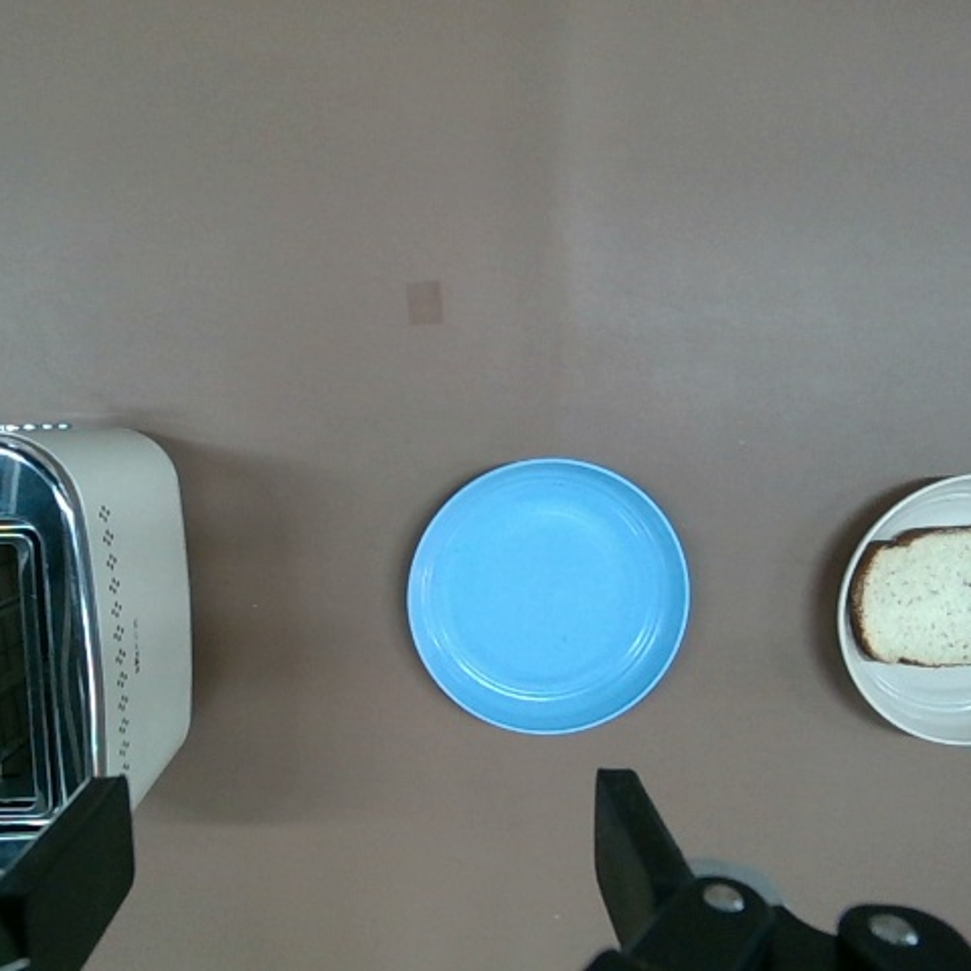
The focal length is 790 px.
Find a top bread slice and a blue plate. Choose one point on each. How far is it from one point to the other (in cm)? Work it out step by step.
Top bread slice: pixel (945, 595), depth ≈ 55.7 cm
Blue plate: pixel (549, 587), depth ≈ 56.5 cm
Difference across the image ≈ 28.4 cm
Depth difference = 56.5 − 55.7 = 0.8 cm
Distance = √(difference across the image² + depth difference²) = √(28.4² + 0.8²) = 28.4 cm
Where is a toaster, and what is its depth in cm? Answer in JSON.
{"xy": [33, 537], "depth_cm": 38.6}
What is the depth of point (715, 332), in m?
0.56
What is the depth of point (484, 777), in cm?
58.7
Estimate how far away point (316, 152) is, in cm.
54.1
